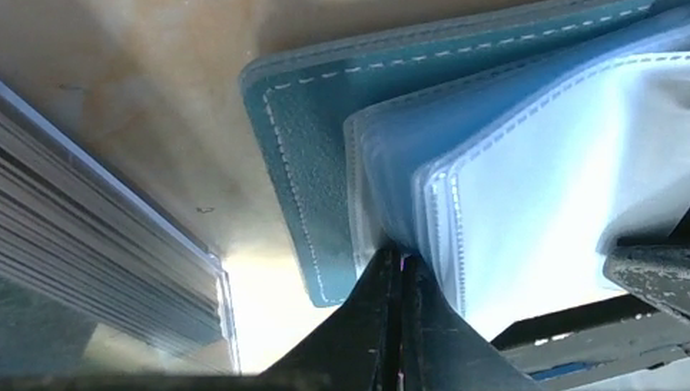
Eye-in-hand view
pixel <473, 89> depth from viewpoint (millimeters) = 90
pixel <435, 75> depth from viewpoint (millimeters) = 91
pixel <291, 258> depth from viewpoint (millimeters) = 146
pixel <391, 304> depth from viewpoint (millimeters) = 107
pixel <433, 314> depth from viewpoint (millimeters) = 101
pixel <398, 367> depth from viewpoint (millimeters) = 83
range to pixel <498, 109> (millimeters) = 89
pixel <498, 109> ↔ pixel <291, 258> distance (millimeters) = 72
